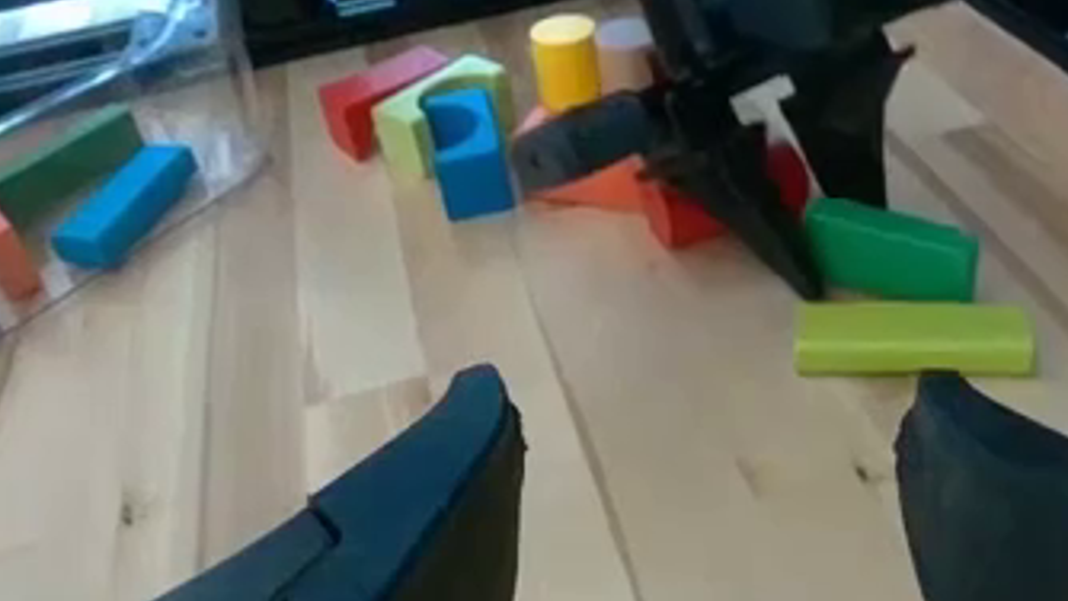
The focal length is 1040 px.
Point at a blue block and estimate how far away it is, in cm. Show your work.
Location: (107, 225)
Edge pixels: (70, 265), (187, 147)
Apparent span = sqrt((187 - 70)^2 + (265 - 147)^2) = 166 px
Physical span ≈ 7.7 cm
Distance = focal length * physical span / apparent span = 1040 * 7.7 / 166 = 48.2 cm
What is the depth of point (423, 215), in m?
0.453
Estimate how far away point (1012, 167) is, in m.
0.430
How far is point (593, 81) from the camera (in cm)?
44.5
